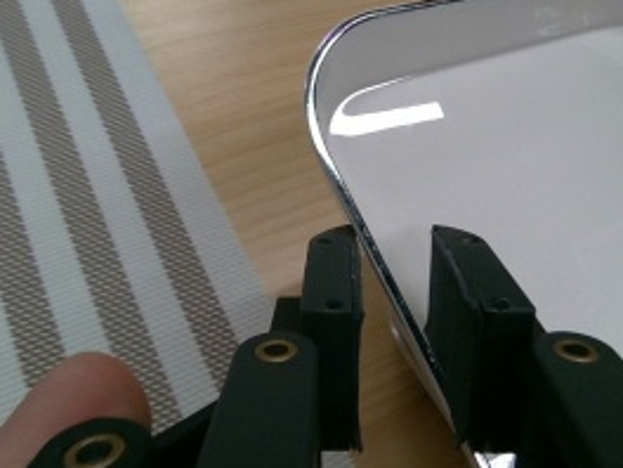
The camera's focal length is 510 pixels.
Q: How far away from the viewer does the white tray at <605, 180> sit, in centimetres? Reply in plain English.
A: In this image, the depth of the white tray at <605, 180> is roughly 15.8 centimetres.
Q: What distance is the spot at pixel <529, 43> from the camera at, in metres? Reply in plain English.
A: The spot at pixel <529, 43> is at a depth of 0.173 metres.
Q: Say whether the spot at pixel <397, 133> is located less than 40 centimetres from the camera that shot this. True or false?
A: True
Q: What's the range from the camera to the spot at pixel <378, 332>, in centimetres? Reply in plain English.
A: The spot at pixel <378, 332> appears at a camera distance of 16.6 centimetres.
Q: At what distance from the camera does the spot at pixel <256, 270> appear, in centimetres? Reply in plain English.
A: The spot at pixel <256, 270> lies at roughly 17.0 centimetres from the camera.
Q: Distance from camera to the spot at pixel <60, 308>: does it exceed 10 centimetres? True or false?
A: True
